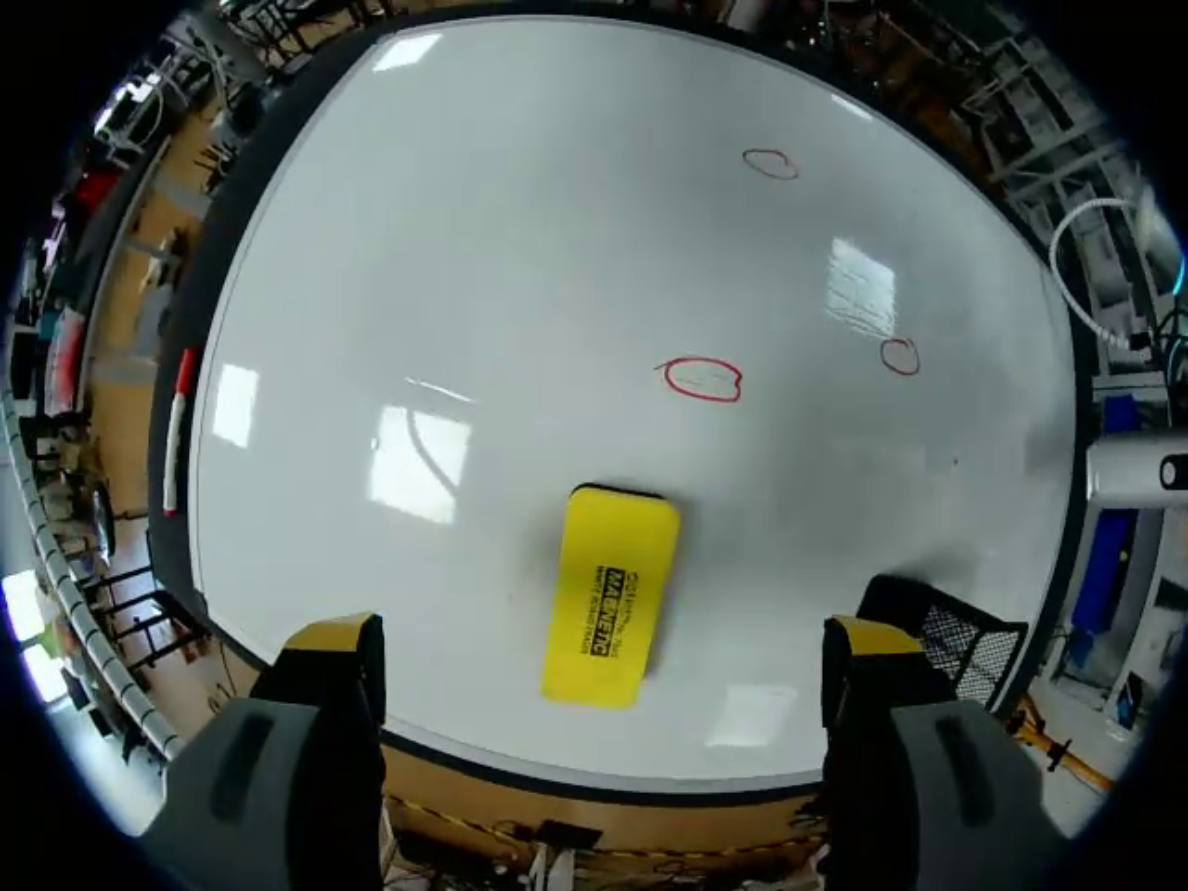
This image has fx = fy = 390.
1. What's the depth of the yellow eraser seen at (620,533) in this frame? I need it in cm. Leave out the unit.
16.5
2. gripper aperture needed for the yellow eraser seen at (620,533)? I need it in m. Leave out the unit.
0.047
